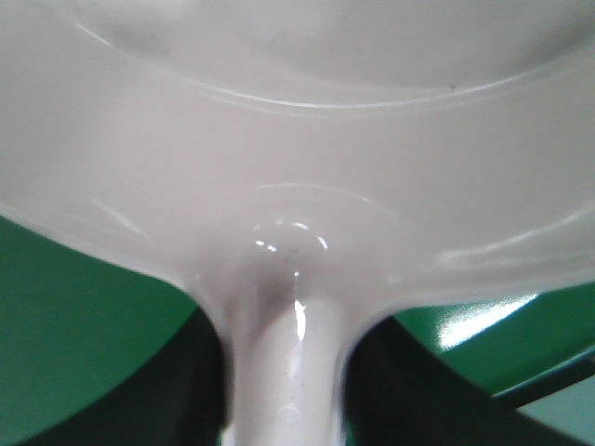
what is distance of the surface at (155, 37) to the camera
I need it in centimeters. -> Approximately 12.2 centimeters.
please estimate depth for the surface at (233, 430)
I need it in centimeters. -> Approximately 9.2 centimeters.
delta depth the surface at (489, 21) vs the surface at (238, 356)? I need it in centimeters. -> Approximately 2.7 centimeters.
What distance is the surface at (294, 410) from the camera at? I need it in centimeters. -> Approximately 11.2 centimeters.
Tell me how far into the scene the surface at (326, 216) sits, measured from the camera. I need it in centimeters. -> Approximately 11.8 centimeters.
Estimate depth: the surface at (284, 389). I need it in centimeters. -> Approximately 11.4 centimeters.
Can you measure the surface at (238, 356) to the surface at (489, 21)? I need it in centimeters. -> Approximately 9.6 centimeters.
